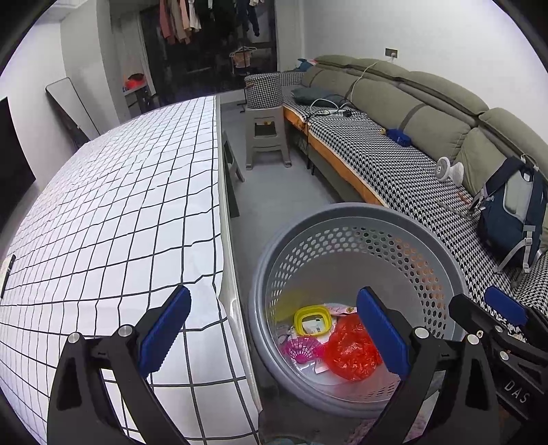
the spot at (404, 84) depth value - 1.064 m
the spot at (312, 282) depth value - 0.349 m
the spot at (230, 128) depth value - 2.305 m
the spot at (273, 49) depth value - 2.587 m
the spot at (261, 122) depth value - 1.414 m
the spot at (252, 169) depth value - 1.655 m
